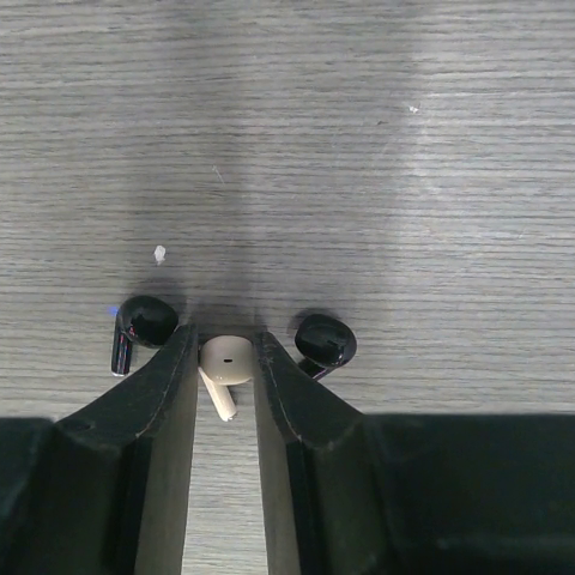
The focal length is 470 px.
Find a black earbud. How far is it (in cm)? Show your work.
Location: (147, 322)
Endpoints: (118, 310), (148, 346)
Apparent span = sqrt((148 - 118)^2 + (346 - 310)^2) = 47 px
Real span ≈ 1.4 cm
Distance from the camera = focal length * real span / apparent span = 470 * 1.4 / 47 = 14.0 cm
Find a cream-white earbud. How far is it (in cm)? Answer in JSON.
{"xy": [227, 353], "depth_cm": 14.6}
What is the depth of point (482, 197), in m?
0.131
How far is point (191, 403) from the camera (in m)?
0.125
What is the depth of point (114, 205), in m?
0.137
